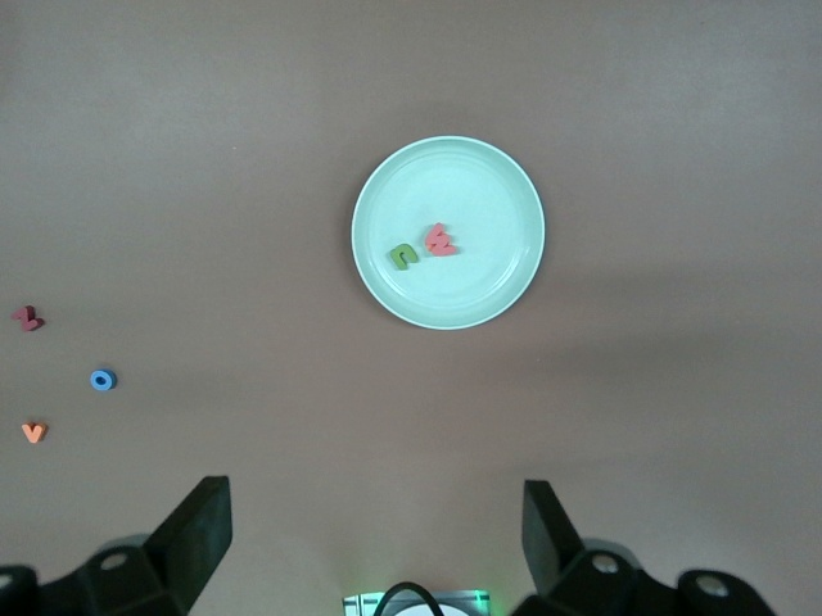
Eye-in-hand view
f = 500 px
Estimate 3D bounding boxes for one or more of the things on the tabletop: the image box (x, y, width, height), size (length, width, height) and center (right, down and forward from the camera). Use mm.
- light green plate: [352, 136, 193, 194]; [195, 193, 21]; [39, -76, 525] mm

